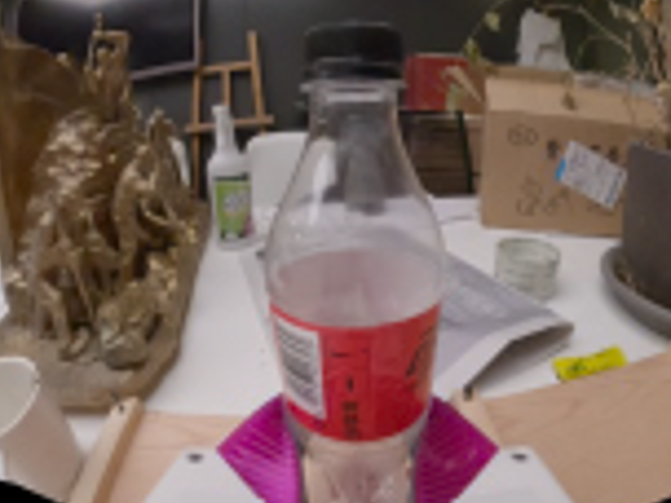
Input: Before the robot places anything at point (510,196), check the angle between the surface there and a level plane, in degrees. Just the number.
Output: 90
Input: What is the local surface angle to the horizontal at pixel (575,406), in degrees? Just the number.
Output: 1
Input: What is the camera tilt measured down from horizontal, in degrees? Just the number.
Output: 23
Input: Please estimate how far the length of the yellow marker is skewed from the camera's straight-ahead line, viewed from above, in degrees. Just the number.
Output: 83
